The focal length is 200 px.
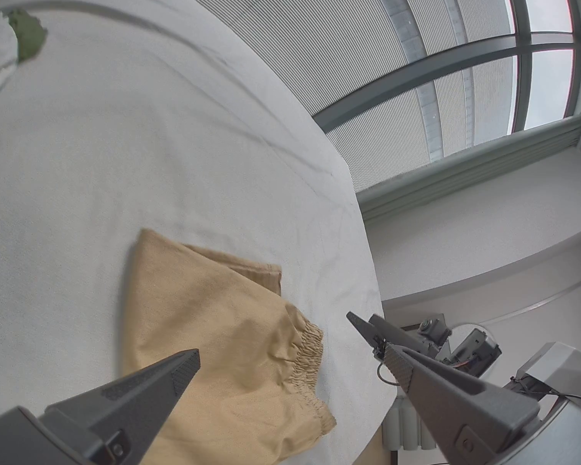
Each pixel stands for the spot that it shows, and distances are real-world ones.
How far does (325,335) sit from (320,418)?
0.187 metres

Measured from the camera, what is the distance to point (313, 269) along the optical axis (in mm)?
421

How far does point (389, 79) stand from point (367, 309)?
1239 millimetres

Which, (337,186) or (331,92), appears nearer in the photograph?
(337,186)

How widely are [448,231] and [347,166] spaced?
1.063 metres

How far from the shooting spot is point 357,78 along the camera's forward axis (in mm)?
978

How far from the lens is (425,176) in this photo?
4.518ft

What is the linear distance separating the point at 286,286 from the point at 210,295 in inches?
6.40

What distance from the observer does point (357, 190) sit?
64.18 inches

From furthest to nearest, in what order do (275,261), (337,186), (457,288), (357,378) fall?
(457,288) → (337,186) → (357,378) → (275,261)

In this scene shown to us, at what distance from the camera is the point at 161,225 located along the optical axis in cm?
19.2

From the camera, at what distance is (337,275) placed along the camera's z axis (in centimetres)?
52.3

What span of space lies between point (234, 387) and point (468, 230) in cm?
198.8

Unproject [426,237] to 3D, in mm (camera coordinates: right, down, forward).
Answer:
(1215, 20, 1557)

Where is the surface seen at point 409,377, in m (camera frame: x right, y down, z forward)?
(0.049, 0.057, 0.059)

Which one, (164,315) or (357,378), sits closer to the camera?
(164,315)

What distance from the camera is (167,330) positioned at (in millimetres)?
133

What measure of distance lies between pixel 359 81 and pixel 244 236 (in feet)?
4.102

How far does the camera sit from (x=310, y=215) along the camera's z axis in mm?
512

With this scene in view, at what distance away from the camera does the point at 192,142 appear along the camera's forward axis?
265 mm

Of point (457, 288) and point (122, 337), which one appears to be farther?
point (457, 288)

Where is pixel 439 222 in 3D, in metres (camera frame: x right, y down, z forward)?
(1.323, -0.113, 1.519)

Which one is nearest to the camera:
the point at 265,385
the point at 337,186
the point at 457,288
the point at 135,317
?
the point at 135,317
